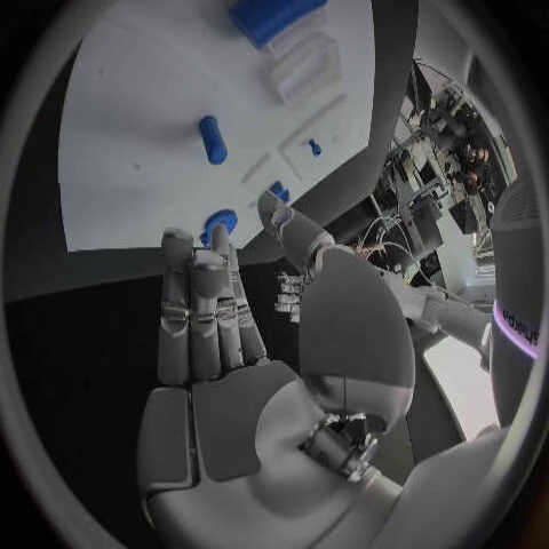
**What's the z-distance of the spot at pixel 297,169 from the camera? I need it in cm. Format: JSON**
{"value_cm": 24.4}

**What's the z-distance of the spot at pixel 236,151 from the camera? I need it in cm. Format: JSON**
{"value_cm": 16.0}

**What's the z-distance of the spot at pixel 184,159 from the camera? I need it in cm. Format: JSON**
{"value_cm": 12.9}

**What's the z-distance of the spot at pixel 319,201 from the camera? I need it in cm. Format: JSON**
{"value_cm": 42.8}

